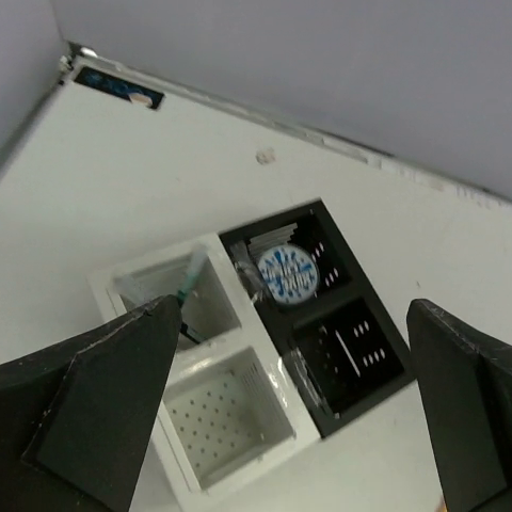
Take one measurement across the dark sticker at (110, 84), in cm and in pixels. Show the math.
Physical span ≈ 10.7 cm
Edge pixels: (79, 73), (160, 102)
Span in pixels = √((160 − 79)² + (102 − 73)²) = 86 px
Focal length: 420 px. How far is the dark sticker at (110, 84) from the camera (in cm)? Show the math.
Depth = focal length × physical span ÷ span in pixels = 420 × 10.7 ÷ 86 = 52.3 cm
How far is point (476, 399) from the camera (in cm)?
8.9
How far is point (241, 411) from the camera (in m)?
0.405
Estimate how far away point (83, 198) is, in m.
0.470
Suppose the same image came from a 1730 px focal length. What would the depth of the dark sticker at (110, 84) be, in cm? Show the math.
Depth = focal length × physical span ÷ span in pixels = 1730 × 10.7 ÷ 86 = 215.2 cm
